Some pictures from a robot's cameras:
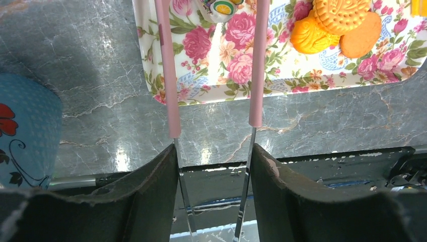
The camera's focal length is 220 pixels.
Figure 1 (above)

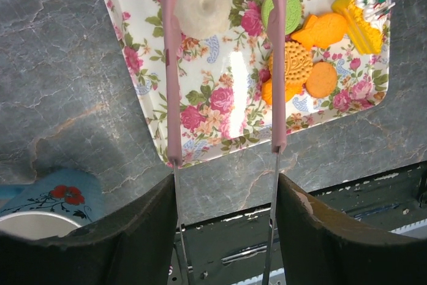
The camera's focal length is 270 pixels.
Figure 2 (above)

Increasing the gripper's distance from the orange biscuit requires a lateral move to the left.
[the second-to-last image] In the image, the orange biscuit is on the right.
